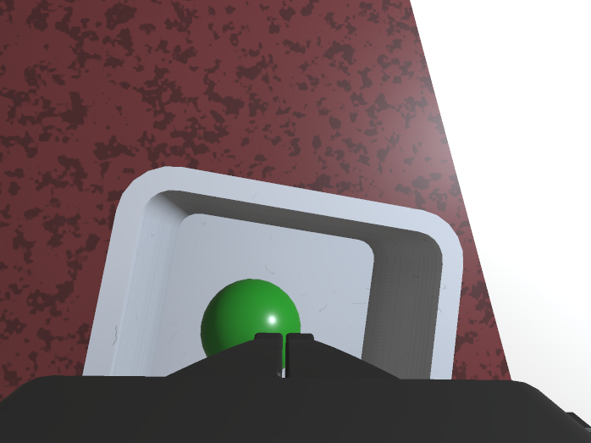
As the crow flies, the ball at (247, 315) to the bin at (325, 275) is 54 millimeters.
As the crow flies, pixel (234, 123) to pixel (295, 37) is 54 millimeters.
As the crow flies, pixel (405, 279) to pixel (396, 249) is 14 millimeters.
